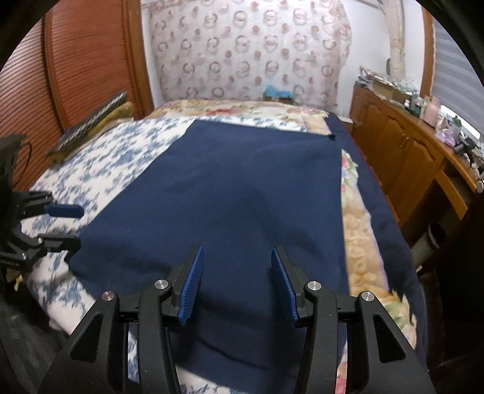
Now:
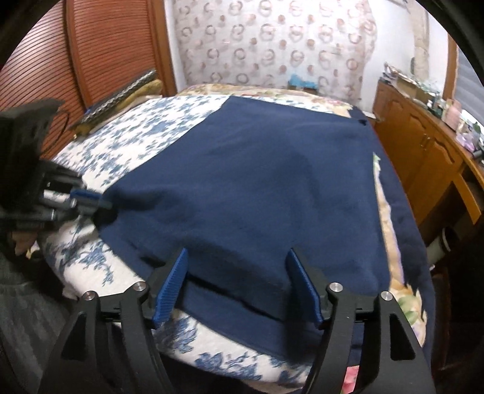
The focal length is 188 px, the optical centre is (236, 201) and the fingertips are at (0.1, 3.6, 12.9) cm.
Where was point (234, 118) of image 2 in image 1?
[197, 145]
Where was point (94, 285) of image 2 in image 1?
[73, 321]
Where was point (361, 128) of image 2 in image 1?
[329, 145]
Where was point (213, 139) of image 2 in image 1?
[176, 170]
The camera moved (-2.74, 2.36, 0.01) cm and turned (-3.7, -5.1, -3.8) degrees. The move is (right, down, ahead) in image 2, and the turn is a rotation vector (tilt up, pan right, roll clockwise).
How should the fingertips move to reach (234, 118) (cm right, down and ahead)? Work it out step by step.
Same point in image 1: (197, 145)
Lens distortion: too large to triangulate
Depth by eye: about 27.1 cm
Right of the camera: about -0.4 cm
Down from the camera: about -12.8 cm
From the fingertips = (right, down, depth) - fingertips = (-0.4, -12.8, 27.1) - (0.1, 3.6, 12.9) = (-0.5, -16.4, 14.2) cm
Between the fingers? no
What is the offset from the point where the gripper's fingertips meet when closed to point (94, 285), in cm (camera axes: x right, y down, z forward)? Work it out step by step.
Same point in image 1: (73, 321)
Lens distortion: too large to triangulate
Depth by eye: about 11.4 cm
Right of the camera: about -12.3 cm
Down from the camera: about 7.3 cm
From the fingertips = (right, down, depth) - fingertips = (-12.3, 7.3, 11.4) - (0.1, 3.6, 12.9) = (-12.4, 3.7, -1.5) cm
Between the fingers? no
